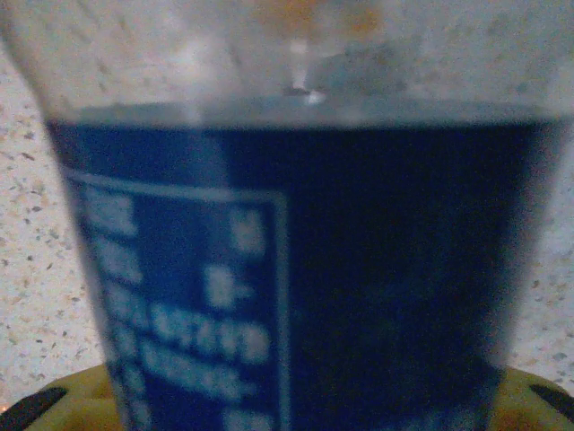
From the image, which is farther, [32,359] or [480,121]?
[32,359]

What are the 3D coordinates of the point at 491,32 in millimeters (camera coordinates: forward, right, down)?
(70, 41, -37)

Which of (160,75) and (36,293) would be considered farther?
(36,293)

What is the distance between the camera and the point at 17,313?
110 millimetres

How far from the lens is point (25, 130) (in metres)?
0.089

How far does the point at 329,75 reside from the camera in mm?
76

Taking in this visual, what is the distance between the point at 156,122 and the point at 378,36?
0.053m

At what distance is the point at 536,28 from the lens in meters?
0.068

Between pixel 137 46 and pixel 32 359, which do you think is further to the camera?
pixel 32 359

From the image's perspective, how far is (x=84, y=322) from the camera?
0.352ft

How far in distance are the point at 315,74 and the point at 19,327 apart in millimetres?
119

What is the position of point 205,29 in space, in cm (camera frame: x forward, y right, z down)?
(7.6, -1.8, -4.1)

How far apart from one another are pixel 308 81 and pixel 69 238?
7.8cm

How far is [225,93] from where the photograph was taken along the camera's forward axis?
8.0 cm

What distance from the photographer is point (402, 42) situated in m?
0.072

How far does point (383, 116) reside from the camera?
76mm

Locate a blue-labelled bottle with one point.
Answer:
(358,269)

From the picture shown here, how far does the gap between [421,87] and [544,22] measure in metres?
0.025
